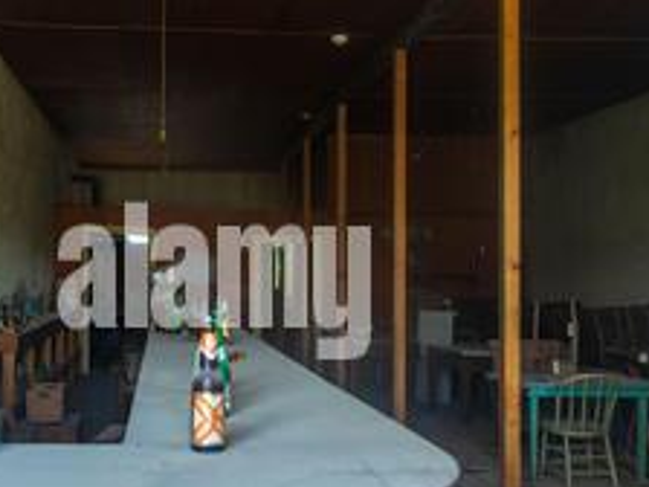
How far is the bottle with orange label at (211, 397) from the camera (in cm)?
176.3
